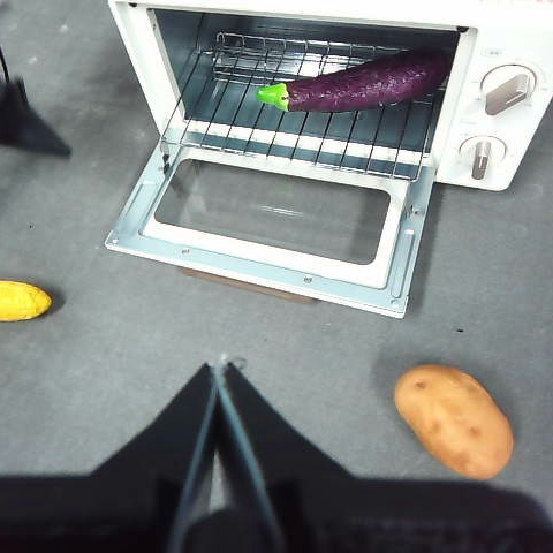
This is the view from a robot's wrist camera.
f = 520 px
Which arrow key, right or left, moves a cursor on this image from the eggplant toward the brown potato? Right
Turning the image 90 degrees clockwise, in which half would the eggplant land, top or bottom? Bottom
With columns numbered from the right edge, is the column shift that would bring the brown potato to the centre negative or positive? Positive
